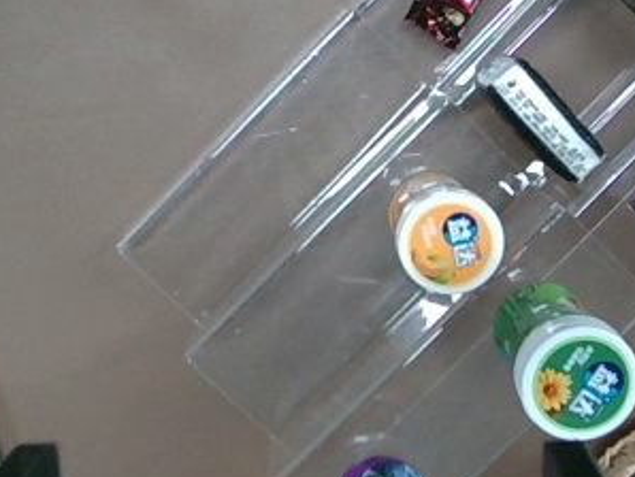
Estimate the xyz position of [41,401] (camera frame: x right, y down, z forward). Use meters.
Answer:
(-0.192, 0.113, 0.620)

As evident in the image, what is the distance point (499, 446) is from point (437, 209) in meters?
0.278

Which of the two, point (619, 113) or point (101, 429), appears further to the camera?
point (101, 429)

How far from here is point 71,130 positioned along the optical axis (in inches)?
22.90

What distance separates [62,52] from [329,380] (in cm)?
29.0

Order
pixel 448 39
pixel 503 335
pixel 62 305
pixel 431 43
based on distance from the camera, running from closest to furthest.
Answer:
pixel 503 335 < pixel 448 39 < pixel 431 43 < pixel 62 305

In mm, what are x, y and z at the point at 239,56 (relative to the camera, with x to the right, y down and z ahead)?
(-53, -124, 570)

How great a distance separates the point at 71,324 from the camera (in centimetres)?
60.9

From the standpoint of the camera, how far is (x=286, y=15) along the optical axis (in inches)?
22.22

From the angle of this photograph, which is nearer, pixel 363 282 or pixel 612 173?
pixel 612 173

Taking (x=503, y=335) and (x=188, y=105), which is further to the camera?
(x=188, y=105)

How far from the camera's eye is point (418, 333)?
0.573m

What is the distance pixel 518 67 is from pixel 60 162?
323 mm

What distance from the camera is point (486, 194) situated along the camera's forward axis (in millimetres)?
573

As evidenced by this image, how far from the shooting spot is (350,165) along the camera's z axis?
575 millimetres

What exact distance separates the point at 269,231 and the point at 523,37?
21.9 cm

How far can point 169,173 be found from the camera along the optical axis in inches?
23.06

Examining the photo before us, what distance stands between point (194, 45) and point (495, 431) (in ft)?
1.116

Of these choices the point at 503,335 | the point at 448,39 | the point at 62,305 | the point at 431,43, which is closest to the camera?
the point at 503,335

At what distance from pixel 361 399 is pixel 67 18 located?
32.7 centimetres

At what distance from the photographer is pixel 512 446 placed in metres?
0.617

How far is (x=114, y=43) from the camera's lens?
571 mm

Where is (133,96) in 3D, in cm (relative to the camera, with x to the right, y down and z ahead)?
(-12.6, -9.7, 57.8)
